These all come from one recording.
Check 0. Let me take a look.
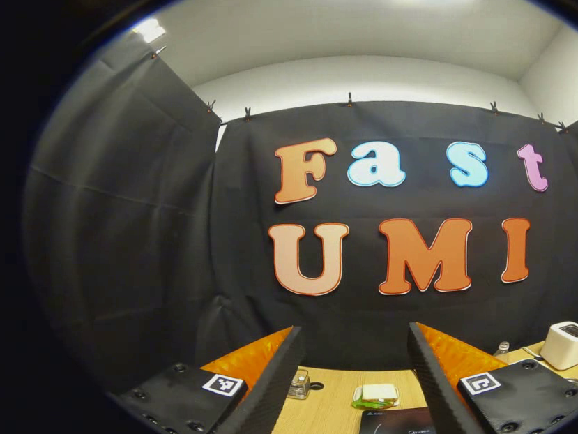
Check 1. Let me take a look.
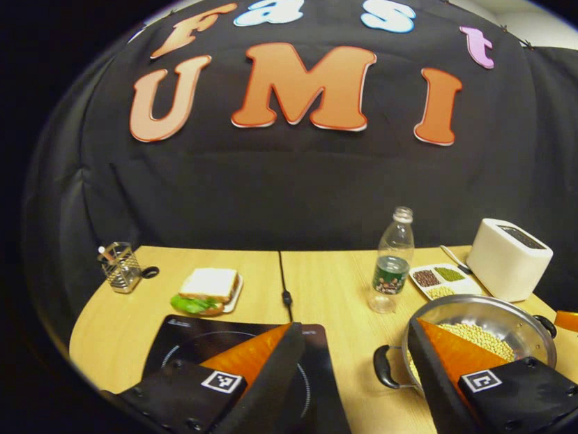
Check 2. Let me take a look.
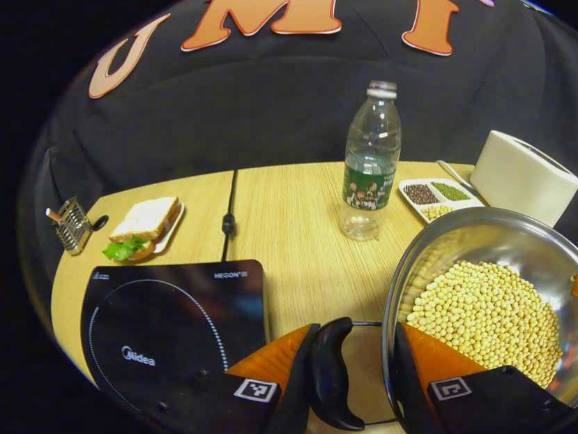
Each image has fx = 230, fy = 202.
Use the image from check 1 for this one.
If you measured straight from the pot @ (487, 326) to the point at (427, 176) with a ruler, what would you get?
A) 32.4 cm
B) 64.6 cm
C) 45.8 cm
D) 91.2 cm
C
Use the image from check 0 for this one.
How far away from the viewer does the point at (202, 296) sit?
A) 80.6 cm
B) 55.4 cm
A
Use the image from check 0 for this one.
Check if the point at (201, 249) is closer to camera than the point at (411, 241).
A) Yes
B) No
B
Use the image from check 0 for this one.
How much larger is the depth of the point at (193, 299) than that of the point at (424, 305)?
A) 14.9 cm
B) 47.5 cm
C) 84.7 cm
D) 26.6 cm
A
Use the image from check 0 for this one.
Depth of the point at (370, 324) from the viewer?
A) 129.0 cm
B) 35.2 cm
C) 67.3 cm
C
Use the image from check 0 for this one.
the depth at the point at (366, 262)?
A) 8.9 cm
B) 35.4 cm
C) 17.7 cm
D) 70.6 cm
D
